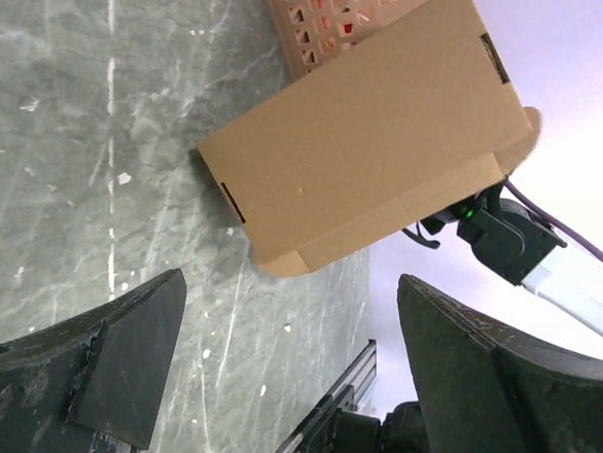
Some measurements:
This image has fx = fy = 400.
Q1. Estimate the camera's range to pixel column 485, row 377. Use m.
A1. 0.082 m.

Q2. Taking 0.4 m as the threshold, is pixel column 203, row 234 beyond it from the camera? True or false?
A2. False.

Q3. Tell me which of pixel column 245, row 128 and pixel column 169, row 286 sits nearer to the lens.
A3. Pixel column 169, row 286.

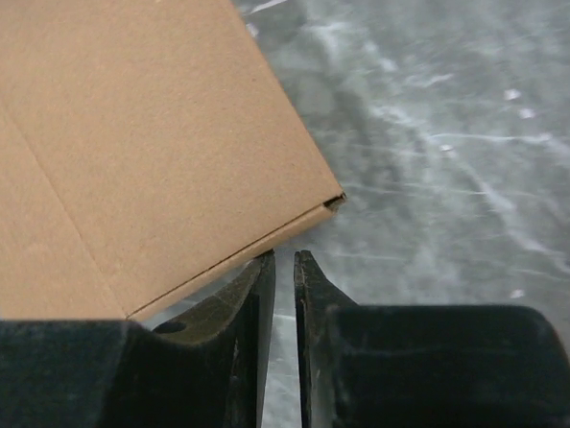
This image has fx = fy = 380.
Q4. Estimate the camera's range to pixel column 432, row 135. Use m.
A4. 0.170 m.

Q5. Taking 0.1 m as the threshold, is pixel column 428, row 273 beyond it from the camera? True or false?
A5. True.

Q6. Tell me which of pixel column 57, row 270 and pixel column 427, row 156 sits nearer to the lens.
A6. Pixel column 57, row 270.

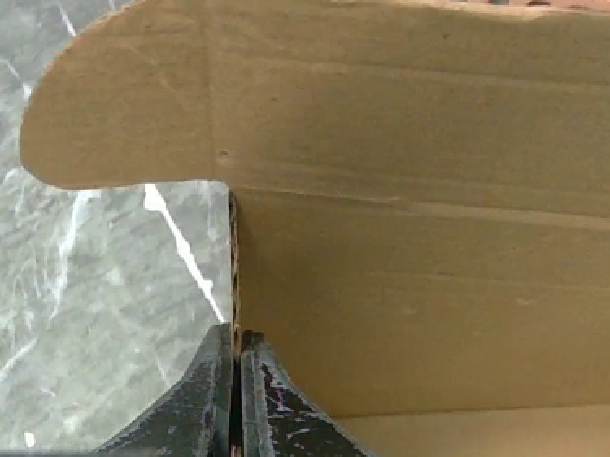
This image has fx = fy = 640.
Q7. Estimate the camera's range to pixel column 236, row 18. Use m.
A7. 0.100 m.

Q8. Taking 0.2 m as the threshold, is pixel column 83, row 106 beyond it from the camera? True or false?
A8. False.

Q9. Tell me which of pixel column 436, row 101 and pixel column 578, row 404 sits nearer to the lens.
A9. Pixel column 436, row 101.

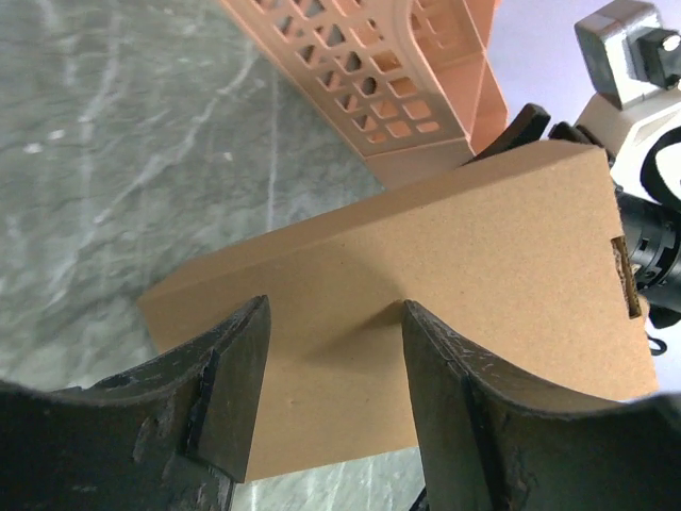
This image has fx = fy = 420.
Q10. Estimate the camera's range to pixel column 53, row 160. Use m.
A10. 0.167 m.

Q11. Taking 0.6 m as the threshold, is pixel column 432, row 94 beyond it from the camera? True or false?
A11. False.

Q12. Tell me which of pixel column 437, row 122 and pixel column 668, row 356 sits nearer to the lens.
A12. Pixel column 437, row 122.

